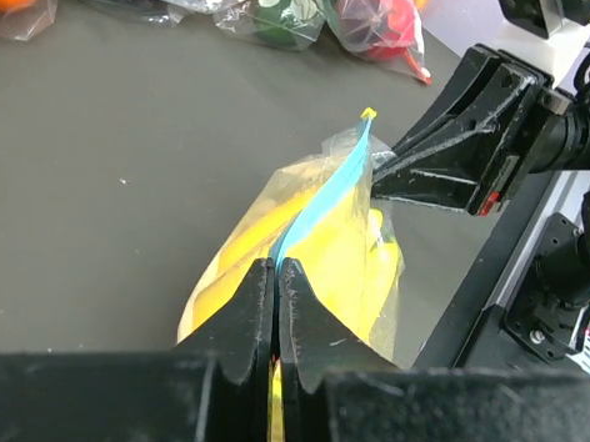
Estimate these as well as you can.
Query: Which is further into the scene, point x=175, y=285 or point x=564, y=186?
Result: point x=564, y=186
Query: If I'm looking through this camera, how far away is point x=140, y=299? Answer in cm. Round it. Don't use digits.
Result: thirty-nine centimetres
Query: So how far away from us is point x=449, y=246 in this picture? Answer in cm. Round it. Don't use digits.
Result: fifty-three centimetres
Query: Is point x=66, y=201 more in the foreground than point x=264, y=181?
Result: yes
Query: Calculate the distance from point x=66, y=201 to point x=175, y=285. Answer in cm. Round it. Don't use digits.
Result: twelve centimetres
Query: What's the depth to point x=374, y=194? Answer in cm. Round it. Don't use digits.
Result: thirty-two centimetres
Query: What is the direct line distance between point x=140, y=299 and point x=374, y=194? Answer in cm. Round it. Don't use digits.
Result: twenty centimetres
